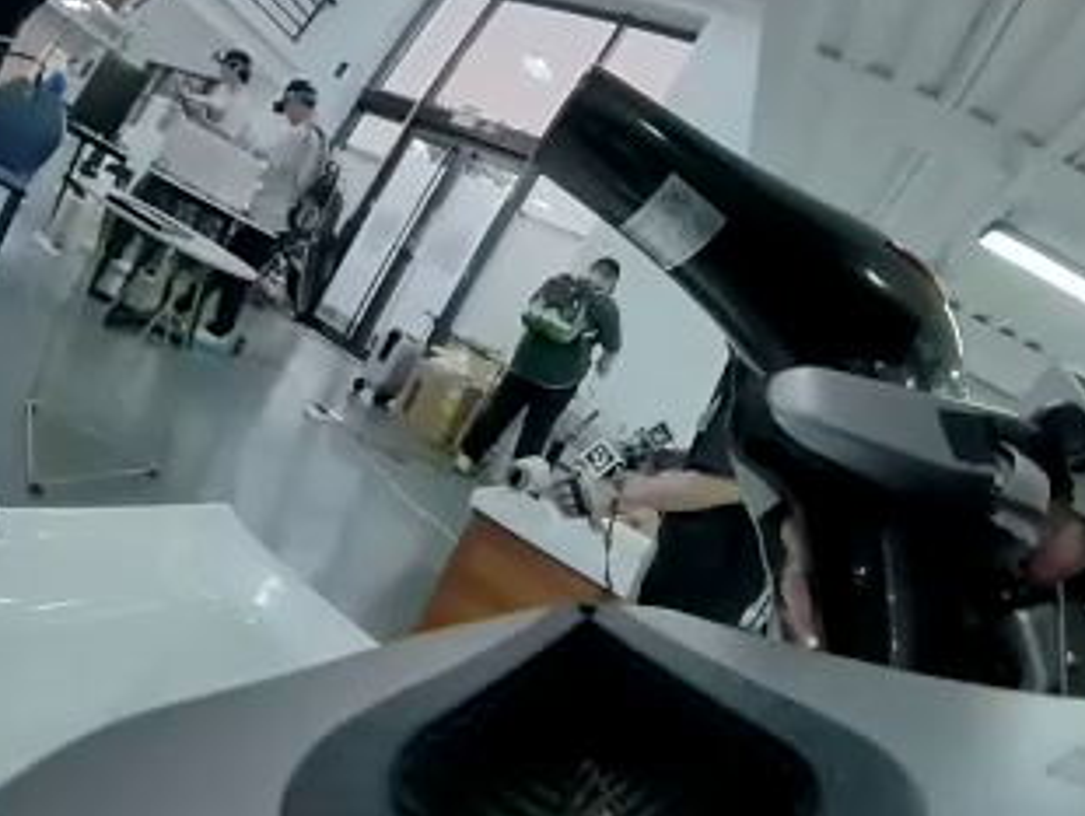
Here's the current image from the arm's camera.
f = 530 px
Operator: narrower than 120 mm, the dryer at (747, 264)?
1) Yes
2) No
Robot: 1
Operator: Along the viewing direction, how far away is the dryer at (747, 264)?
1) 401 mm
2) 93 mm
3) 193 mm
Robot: 3
